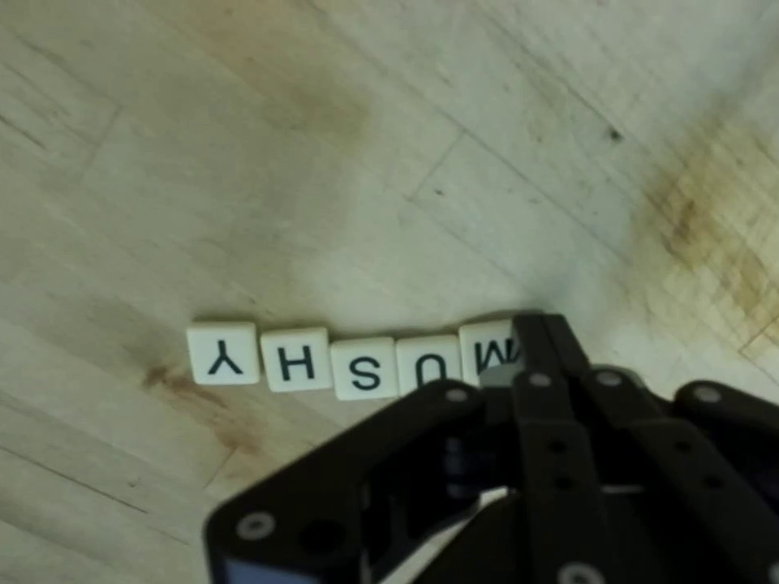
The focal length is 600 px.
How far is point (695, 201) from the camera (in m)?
0.161
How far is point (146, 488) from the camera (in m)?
0.191
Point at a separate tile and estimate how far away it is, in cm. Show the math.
Position in the image: (426, 354)
Edges: (398, 367), (460, 361)
Size in the image = √((460 − 398)² + (367 − 361)²) = 62 px
True size ≈ 1.8 cm
Distance from the camera = focal length × true size / size in the image = 600 × 1.8 / 62 = 17.4 cm
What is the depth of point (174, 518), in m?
0.196
